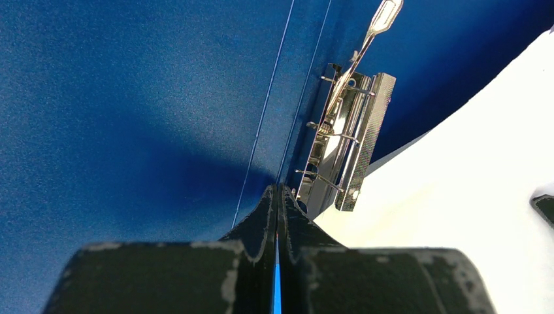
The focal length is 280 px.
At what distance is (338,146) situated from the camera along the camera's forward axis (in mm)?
146

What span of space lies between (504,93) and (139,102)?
21.9 cm

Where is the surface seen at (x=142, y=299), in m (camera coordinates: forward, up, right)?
(0.030, -0.015, -0.015)

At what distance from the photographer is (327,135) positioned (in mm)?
146

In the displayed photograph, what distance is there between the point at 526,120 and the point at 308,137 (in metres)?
0.17

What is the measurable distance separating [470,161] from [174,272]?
21.8cm

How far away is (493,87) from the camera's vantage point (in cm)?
18.3

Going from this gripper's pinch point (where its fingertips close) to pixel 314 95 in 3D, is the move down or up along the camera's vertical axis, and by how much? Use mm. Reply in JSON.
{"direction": "up", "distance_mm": 51}

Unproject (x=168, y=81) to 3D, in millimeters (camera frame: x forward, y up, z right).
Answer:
(119, 32, -48)

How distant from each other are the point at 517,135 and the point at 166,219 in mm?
240

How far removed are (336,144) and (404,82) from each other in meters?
0.06

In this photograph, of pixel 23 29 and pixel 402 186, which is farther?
pixel 402 186

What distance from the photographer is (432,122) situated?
185mm

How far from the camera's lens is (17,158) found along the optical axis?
0.350 feet

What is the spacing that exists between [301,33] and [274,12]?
16 mm

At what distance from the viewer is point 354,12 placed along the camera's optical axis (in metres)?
0.14

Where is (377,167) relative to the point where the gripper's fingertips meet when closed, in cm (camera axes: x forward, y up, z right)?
(2.3, 1.3, 6.0)

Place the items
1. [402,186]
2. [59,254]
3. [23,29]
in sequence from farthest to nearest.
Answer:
[402,186], [59,254], [23,29]

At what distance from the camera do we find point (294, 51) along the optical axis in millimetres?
137

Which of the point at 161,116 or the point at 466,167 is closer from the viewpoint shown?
the point at 161,116

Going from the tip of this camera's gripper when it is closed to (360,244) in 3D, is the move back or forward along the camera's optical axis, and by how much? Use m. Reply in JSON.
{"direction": "forward", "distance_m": 0.037}

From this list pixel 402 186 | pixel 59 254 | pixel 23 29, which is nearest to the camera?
pixel 23 29

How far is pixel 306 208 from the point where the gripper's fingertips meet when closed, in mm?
20

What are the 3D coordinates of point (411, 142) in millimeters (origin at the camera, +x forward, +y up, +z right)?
(179, 10, 82)

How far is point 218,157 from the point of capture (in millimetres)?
137

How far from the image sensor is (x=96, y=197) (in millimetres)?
123
